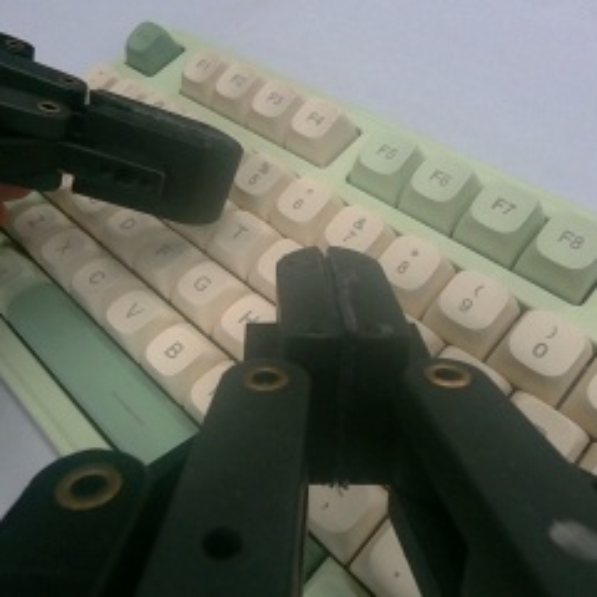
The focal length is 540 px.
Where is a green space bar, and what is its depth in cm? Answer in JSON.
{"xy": [140, 421], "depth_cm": 13.4}
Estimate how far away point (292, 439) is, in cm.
6.1
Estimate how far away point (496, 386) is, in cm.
7.0
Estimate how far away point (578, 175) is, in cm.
19.5
